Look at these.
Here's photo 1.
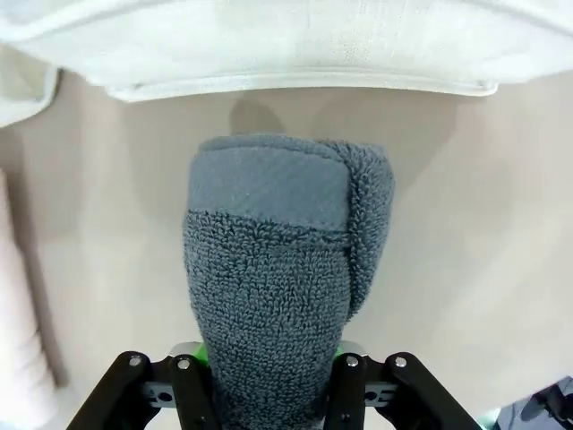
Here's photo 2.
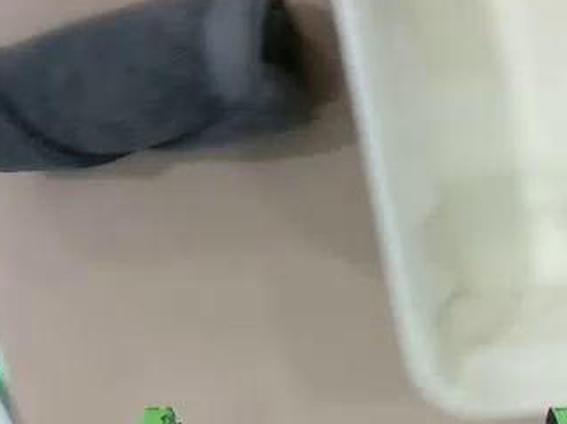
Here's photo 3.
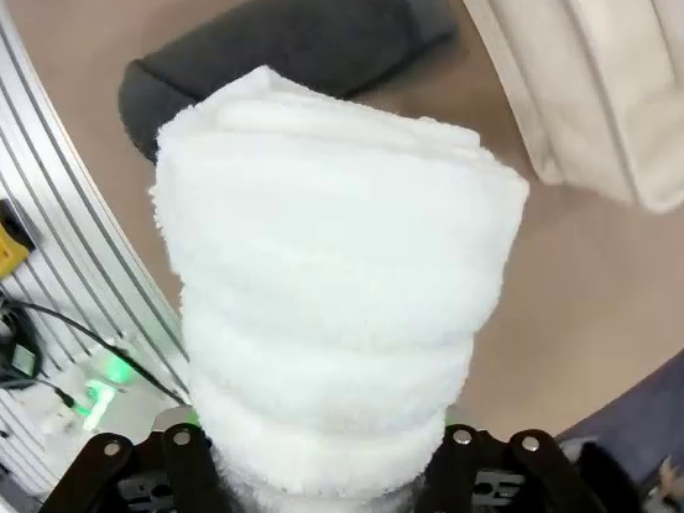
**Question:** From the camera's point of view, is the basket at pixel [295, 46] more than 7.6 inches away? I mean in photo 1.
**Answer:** no

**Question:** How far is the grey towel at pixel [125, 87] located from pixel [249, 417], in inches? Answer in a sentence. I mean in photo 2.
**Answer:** The actual distance between the grey towel at pixel [125, 87] and pixel [249, 417] is close to 8 inches.

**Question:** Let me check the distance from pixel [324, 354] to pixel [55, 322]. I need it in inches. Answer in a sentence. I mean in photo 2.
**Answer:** The 3D distance between pixel [324, 354] and pixel [55, 322] comes to 8 inches.

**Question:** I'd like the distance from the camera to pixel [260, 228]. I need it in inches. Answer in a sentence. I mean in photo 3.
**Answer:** The camera sees pixel [260, 228] at a depth of 3 inches.

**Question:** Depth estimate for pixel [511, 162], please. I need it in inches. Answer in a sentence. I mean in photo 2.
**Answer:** The distance from the camera to pixel [511, 162] comes out to 13 inches.

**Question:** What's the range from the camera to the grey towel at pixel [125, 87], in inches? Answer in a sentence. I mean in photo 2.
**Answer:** The depth of the grey towel at pixel [125, 87] is 13 inches.

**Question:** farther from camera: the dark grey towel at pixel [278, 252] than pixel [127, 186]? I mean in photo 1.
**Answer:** no

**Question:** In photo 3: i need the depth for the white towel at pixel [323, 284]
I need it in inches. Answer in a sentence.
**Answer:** The distance from the camera to the white towel at pixel [323, 284] is 3 inches.

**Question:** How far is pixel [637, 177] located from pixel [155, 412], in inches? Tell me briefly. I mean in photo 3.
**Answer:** Straight-line distance, pixel [637, 177] to pixel [155, 412]: 22 inches.

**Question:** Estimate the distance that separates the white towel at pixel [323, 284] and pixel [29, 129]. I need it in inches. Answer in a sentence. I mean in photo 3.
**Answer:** The segment joining the white towel at pixel [323, 284] and pixel [29, 129] has a length of 20 inches.

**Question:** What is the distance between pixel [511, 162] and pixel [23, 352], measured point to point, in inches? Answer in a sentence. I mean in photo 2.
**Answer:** The actual distance between pixel [511, 162] and pixel [23, 352] is close to 14 inches.

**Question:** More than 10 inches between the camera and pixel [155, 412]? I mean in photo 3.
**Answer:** yes

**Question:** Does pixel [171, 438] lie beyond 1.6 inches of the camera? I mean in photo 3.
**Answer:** yes

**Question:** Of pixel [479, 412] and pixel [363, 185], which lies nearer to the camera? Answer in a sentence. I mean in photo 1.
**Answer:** Between pixel [479, 412] and pixel [363, 185], the one that comes first in depth is pixel [363, 185].

